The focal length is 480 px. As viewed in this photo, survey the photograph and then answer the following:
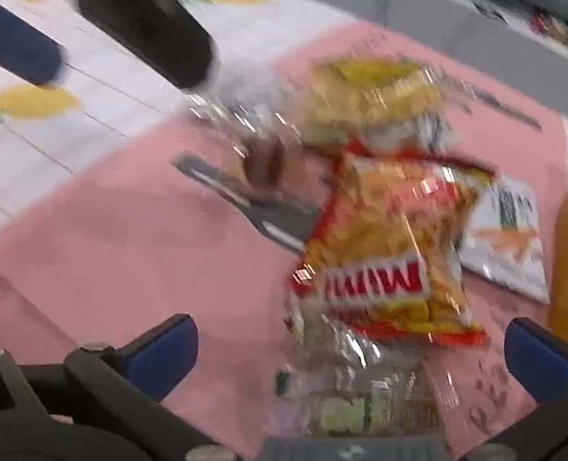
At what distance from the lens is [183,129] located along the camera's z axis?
30.8 centimetres

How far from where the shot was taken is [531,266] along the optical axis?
0.861 ft

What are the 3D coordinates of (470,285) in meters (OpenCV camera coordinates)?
(0.104, 0.032, 0.256)

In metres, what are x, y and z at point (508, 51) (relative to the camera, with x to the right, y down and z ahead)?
(0.694, -0.564, 1.309)

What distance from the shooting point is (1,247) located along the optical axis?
8.17 inches

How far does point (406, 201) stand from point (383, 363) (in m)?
0.064

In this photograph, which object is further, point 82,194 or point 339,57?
point 339,57

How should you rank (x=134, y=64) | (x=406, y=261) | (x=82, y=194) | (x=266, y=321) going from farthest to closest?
(x=134, y=64), (x=82, y=194), (x=266, y=321), (x=406, y=261)

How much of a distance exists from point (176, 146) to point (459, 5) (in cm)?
134.9

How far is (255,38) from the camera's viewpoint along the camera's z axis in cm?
44.3

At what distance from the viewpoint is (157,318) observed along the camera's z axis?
7.99 inches

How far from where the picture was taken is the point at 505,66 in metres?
1.343

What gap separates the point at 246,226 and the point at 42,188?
11.8 cm

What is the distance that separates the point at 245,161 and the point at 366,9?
1423 mm

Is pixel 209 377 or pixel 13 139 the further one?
pixel 13 139

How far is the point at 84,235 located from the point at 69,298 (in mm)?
40

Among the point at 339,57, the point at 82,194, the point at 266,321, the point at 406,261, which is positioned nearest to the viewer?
the point at 406,261

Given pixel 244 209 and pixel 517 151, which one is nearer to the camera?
pixel 244 209

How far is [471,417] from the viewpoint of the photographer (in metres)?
0.193

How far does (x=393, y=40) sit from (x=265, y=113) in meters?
0.342

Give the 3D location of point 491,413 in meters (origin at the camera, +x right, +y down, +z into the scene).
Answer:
(0.093, 0.087, 0.196)

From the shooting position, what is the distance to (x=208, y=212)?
0.257m

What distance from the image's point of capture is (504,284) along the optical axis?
0.251 meters
